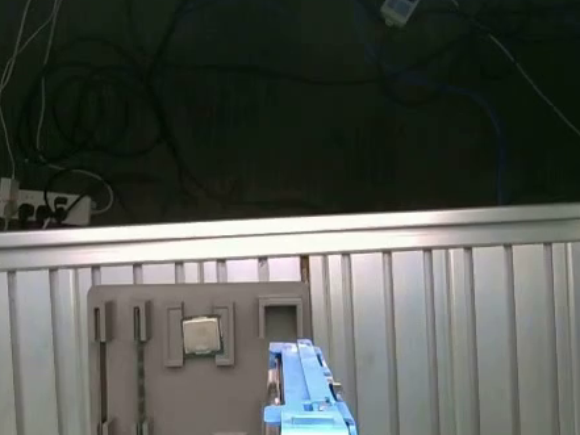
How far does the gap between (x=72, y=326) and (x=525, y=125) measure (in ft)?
4.13

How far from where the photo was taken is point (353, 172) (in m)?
1.34

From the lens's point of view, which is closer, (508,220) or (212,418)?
(212,418)

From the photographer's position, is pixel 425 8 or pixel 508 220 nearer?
pixel 508 220

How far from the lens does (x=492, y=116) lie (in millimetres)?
1374

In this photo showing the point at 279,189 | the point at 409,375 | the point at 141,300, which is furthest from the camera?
the point at 279,189

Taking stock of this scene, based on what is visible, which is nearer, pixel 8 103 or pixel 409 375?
pixel 409 375

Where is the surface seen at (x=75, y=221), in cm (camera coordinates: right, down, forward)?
(-53.1, 1.0, 127.9)

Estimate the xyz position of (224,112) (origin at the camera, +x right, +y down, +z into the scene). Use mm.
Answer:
(-166, -263, 1332)

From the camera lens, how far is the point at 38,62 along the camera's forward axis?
133.4 centimetres

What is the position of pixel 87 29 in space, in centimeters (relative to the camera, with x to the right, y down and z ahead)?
(-51.2, -47.4, 133.9)

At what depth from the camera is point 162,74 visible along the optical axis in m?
1.33

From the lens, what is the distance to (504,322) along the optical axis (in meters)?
0.50

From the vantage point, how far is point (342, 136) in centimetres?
134.4

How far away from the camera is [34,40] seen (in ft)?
4.39

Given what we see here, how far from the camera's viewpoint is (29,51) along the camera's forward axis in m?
1.34

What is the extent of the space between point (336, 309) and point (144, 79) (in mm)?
1028

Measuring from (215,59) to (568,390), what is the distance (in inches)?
43.79

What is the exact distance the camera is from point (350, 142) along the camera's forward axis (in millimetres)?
1345

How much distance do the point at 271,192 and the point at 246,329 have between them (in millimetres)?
859

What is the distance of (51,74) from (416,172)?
3.146 feet

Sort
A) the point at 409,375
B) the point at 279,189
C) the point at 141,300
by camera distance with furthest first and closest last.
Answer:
the point at 279,189
the point at 409,375
the point at 141,300

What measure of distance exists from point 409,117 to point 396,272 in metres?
0.93
